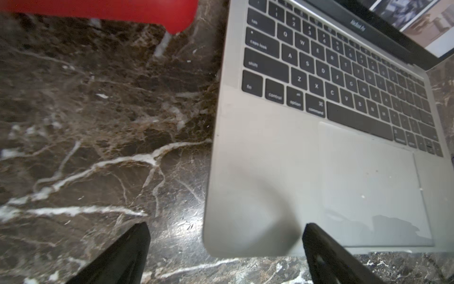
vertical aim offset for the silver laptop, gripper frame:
up by 2.3 cm
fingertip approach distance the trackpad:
3.9 cm
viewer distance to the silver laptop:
12.8 cm
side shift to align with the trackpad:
right by 12.7 cm
